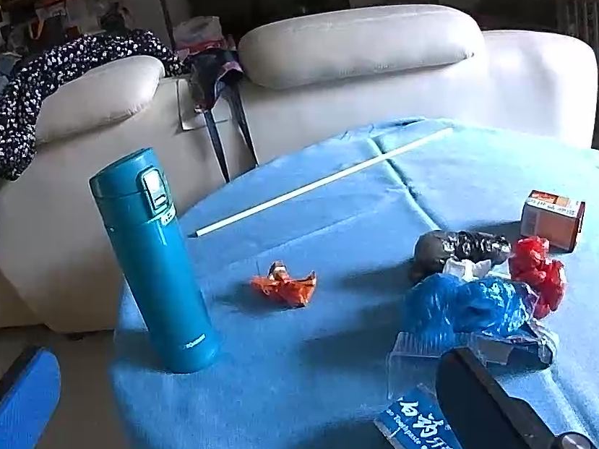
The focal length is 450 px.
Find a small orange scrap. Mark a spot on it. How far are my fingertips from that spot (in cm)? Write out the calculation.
Where the fingertips would meet: pixel (243, 338), depth ≈ 13.1 cm
Small orange scrap: pixel (279, 286), depth ≈ 49.4 cm
Ahead = object depth - fingertip depth = 49.4 - 13.1 = 36.3 cm
Right of the fingertips ≈ 4.0 cm
Down from the fingertips ≈ 3.6 cm
Straight-line distance = √(ahead² + right² + down²) = √(36.3² + 4.0² + 3.6²) = 36.7 cm
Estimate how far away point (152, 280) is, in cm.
38.6
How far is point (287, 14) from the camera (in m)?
4.285
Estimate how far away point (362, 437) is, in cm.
32.5
